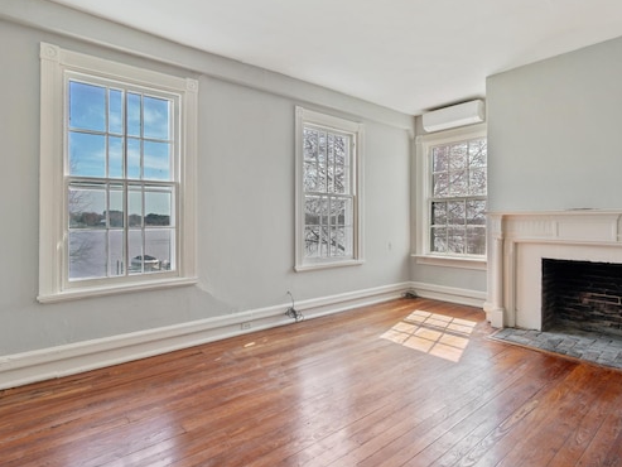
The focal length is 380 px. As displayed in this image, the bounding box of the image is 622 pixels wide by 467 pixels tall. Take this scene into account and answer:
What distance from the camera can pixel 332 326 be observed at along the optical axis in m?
4.19

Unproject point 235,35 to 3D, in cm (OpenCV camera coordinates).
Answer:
(-66, -171, 321)

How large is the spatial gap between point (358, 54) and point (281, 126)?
1101 millimetres

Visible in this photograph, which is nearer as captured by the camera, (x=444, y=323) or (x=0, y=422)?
(x=0, y=422)

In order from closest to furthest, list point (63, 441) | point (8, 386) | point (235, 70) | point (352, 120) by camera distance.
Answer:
1. point (63, 441)
2. point (8, 386)
3. point (235, 70)
4. point (352, 120)

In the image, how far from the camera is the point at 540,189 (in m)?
3.91

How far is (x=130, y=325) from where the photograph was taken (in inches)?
123

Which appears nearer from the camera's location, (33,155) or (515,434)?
(515,434)

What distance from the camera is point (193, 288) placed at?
138 inches

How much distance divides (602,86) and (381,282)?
3251 mm

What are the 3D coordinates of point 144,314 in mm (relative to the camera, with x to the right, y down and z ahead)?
(-1423, 692, 3211)

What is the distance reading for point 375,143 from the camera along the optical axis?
5287 millimetres

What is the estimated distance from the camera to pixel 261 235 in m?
4.01

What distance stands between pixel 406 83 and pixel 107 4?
312 cm

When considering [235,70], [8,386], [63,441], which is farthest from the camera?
[235,70]

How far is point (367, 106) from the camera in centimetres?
507

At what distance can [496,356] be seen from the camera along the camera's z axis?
3297 mm

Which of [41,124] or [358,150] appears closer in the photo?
[41,124]

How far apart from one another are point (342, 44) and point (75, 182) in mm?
2560

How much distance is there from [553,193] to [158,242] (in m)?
3.85

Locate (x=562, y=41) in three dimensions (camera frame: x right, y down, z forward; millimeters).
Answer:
(2267, -1742, 3415)

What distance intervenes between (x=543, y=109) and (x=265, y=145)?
9.41ft

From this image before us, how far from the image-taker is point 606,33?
3290 millimetres
